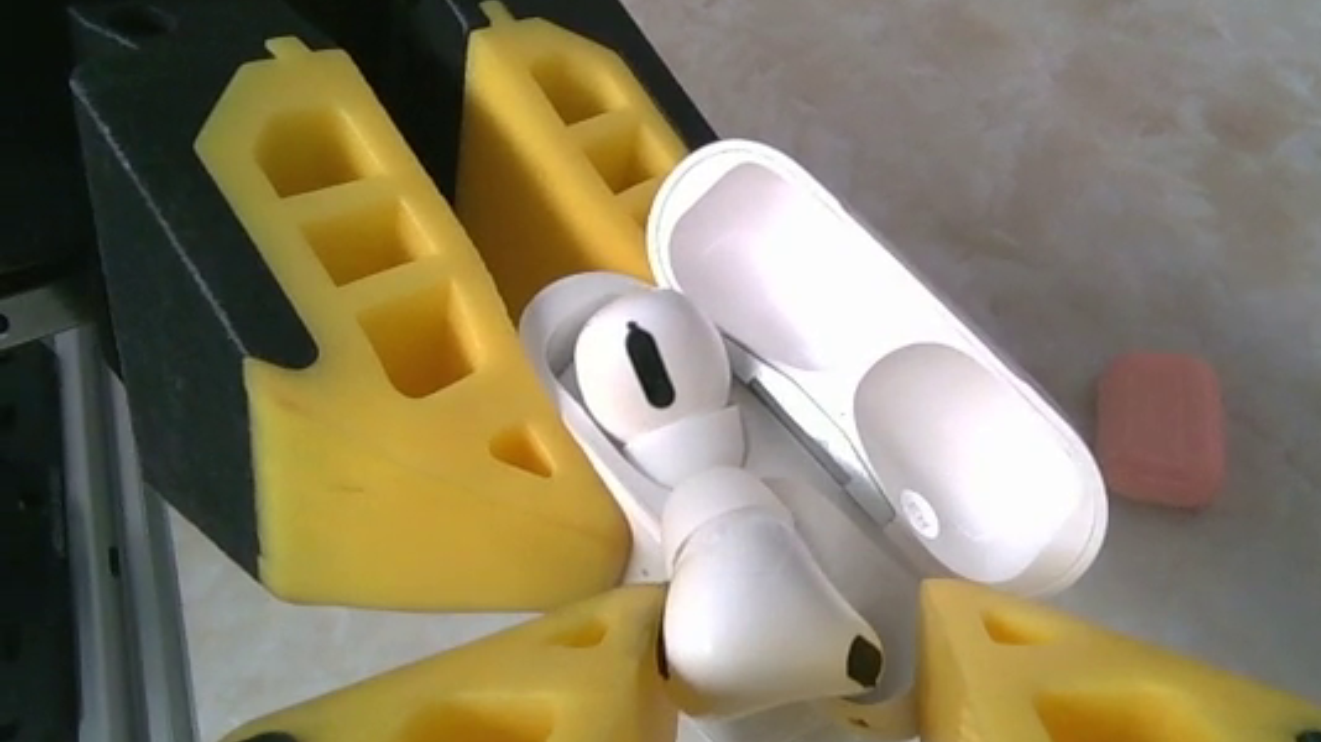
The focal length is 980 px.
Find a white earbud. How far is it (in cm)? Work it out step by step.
Pixel: (760, 631)
Edge pixels: (742, 472), (782, 703)
Apparent size = √((782 - 742)² + (703 - 472)²) = 234 px
Actual size ≈ 2.1 cm
Distance = focal length × actual size / apparent size = 980 × 2.1 / 234 = 8.8 cm
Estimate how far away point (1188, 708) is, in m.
0.068
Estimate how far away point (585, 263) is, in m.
0.118
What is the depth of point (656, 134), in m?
0.126
